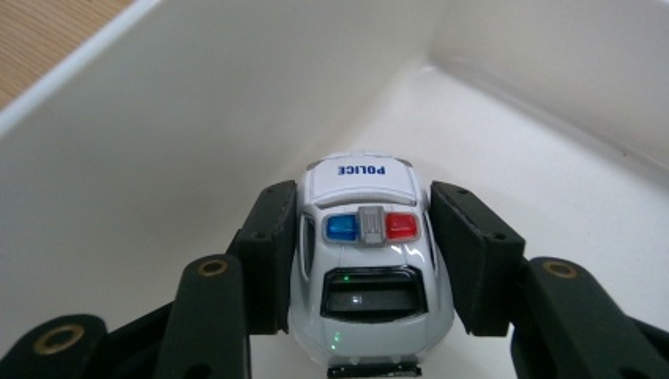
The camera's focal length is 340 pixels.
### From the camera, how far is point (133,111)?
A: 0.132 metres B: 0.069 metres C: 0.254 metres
B

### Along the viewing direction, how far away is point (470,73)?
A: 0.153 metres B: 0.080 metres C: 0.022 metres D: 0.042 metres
A

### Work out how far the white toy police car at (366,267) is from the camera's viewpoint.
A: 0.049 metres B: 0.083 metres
B

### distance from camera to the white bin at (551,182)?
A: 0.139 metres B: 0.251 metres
A

